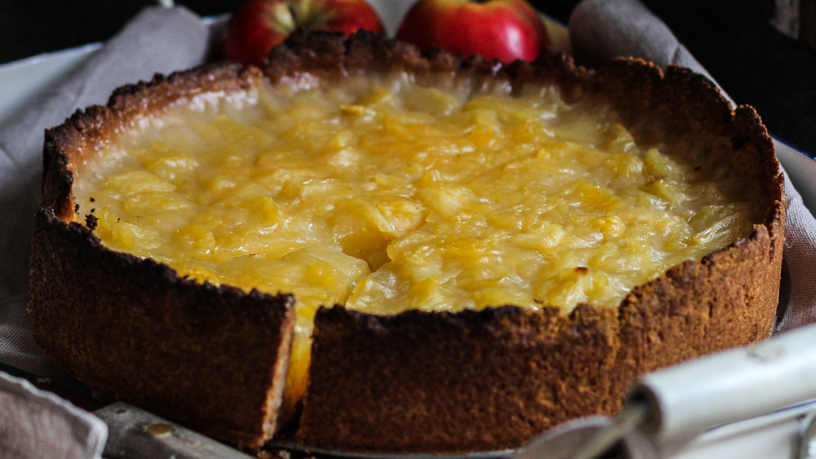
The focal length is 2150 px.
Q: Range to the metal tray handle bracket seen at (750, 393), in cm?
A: 59.3
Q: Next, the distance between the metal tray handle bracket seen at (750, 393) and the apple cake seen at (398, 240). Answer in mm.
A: 183
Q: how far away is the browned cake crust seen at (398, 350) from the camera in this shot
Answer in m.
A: 0.662
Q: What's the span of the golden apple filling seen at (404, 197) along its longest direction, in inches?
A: 9.4
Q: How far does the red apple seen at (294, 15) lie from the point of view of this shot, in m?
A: 0.980
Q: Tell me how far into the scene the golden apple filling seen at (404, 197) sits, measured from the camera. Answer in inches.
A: 30.2
